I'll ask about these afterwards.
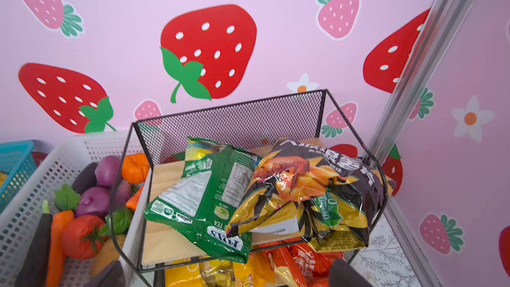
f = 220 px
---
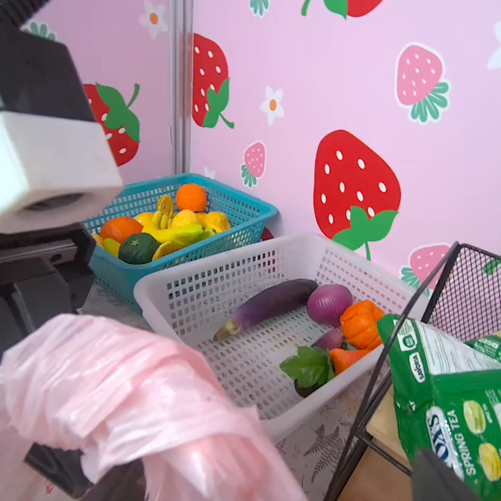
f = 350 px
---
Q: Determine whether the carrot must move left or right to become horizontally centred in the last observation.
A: Left
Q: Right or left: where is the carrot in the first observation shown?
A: Left
